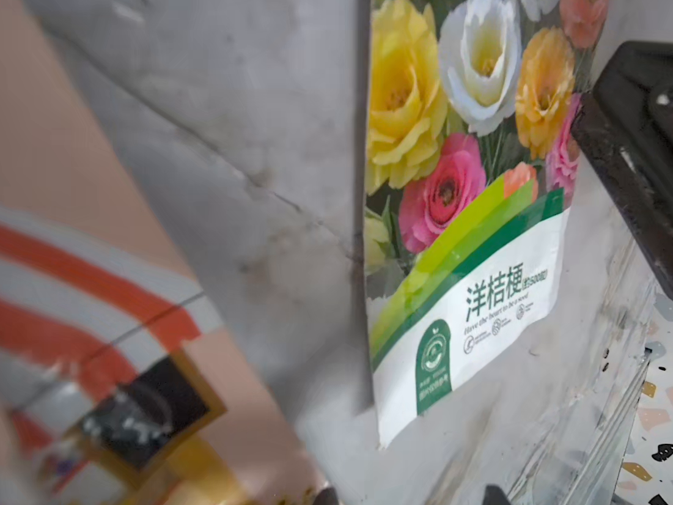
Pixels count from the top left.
The distance between the lens and the pink shop-drawing seed packet at (x=27, y=337) is 0.061 m.
The depth of the surface at (x=275, y=4) is 0.068 m.
The surface at (x=386, y=249) sits 0.096 m from the camera.
